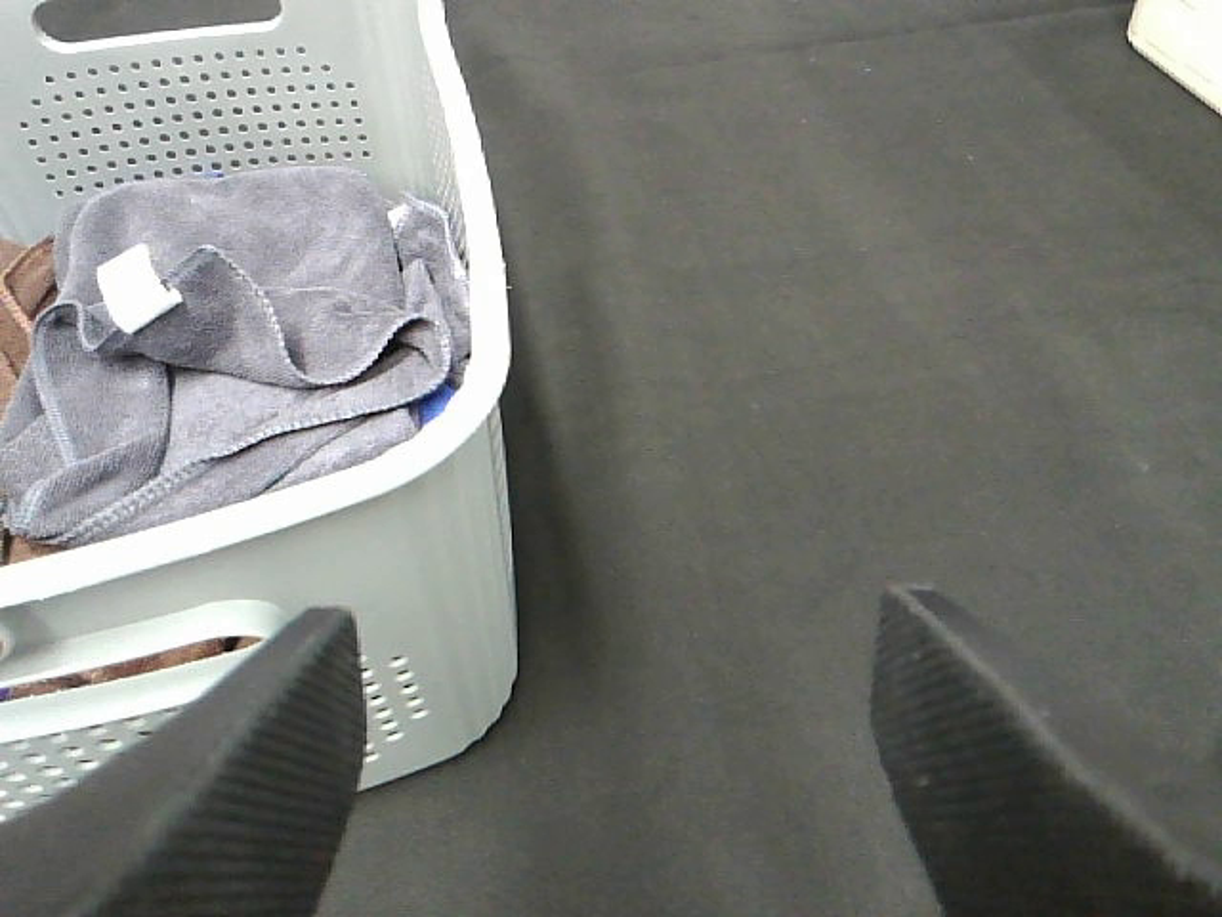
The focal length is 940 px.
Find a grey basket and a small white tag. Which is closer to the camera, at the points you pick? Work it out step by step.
Grey basket: at (459, 516), depth ≈ 25.2 cm
Small white tag: at (138, 283), depth ≈ 37.0 cm
Depths: 25.2 < 37.0
Answer: grey basket
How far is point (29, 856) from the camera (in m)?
0.068
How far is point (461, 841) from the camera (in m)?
0.343
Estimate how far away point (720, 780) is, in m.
0.357
